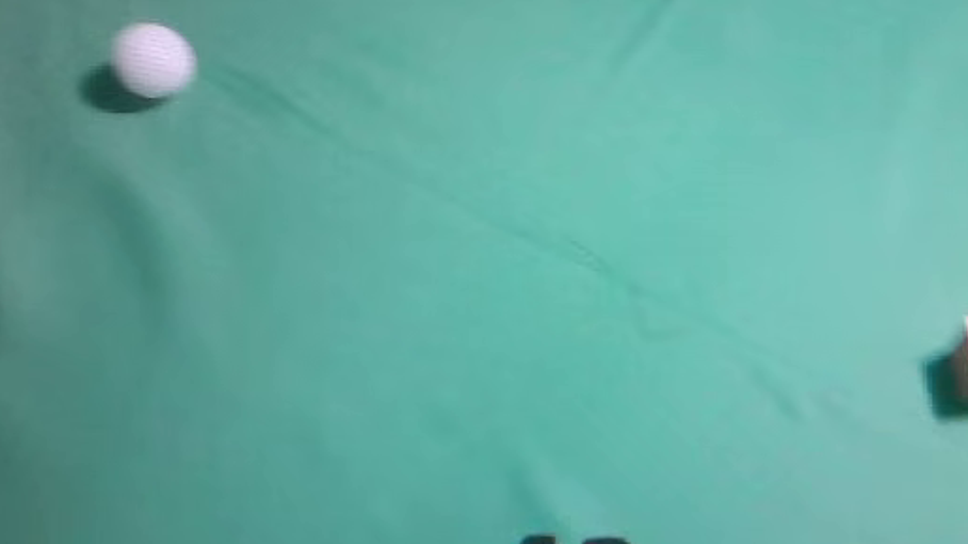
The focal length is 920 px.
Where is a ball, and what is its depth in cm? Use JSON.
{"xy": [153, 61], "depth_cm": 51.6}
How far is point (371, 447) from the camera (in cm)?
45.5
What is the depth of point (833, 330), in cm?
46.6
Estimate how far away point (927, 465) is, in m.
0.433
